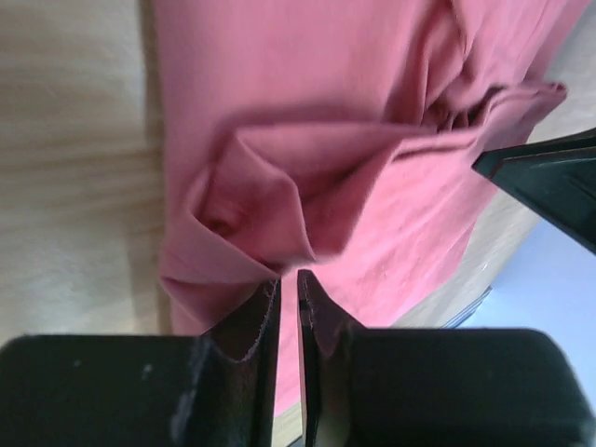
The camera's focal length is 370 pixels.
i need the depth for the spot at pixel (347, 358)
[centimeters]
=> about 3.6cm
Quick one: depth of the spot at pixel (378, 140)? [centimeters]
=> about 13.5cm
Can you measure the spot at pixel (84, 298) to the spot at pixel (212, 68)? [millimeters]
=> about 81mm
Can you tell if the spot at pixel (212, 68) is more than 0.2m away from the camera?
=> nope
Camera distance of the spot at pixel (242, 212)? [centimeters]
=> about 11.8cm
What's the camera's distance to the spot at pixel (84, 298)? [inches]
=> about 4.5in
